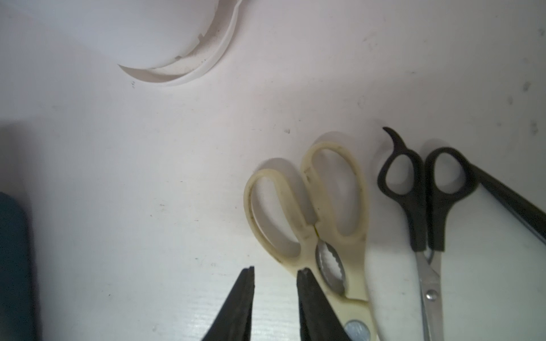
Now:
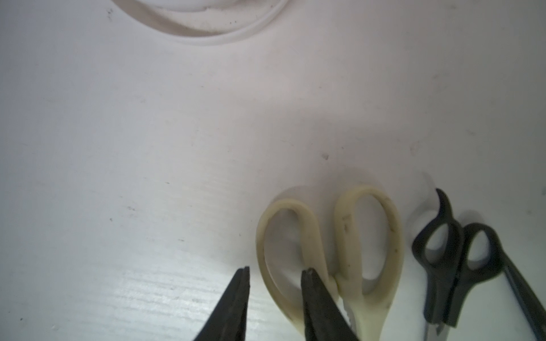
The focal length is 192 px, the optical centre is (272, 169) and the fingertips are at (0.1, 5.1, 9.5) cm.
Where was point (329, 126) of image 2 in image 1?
[285, 107]
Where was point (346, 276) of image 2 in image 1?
[319, 218]
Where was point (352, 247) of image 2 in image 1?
[317, 193]
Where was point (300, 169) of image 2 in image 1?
[269, 146]
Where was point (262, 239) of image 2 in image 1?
[248, 203]
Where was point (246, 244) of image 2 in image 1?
[241, 213]
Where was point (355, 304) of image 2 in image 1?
[333, 241]
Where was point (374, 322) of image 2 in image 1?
[353, 253]
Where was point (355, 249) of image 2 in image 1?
[320, 193]
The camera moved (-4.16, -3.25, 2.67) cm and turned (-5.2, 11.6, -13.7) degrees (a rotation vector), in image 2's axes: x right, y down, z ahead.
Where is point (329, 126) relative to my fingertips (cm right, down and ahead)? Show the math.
In image 1: (285, 107)
Lens distortion: small
With the camera's turn undone = (285, 107) rotated by (5.2, -11.6, 13.7) degrees = (263, 88)
Parallax in x = 263 - 329 = -66 px
Pixels from centre = 263 - 272 = -9 px
Depth = (focal length · move right - pixels from centre · move ahead) / parallax = (192 · (-4.16) - (-9) · 2.67) / (-66) = (-798.72 - (-24.03)) / (-66) = -774.69 / (-66) = 11.7 cm
Right of the camera = (x - centre x) · depth / focal length = (329 - 272) · 11.7 / 192 = 3.5 cm
Down from the camera = (y - centre y) · depth / focal length = (126 - 169) · 11.7 / 192 = -2.6 cm
From the fingertips = (right, down, depth) - fingertips = (3.5, -2.6, 11.7) - (0.1, 5.1, 9.5) = (3.4, -7.7, 2.2) cm
Between the fingers? no
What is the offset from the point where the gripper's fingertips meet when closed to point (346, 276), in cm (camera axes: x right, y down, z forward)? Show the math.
In image 1: (319, 218)
Lens distortion: small
With the camera's turn undone = (319, 218) rotated by (5.2, -11.6, 13.7) degrees = (269, 204)
Parallax in x = 269 - 346 = -77 px
Pixels from centre = 269 - 272 = -3 px
Depth = (focal length · move right - pixels from centre · move ahead) / parallax = (192 · (-4.16) - (-3) · 2.67) / (-77) = (-798.72 - (-8.01)) / (-77) = -790.71 / (-77) = 10.3 cm
Right of the camera ≈ 4.0 cm
Down from the camera ≈ 5.4 cm
From the fingertips = (right, down, depth) - fingertips = (4.0, 5.4, 10.3) - (0.1, 5.1, 9.5) = (3.9, 0.3, 0.8) cm
Between the fingers? maybe
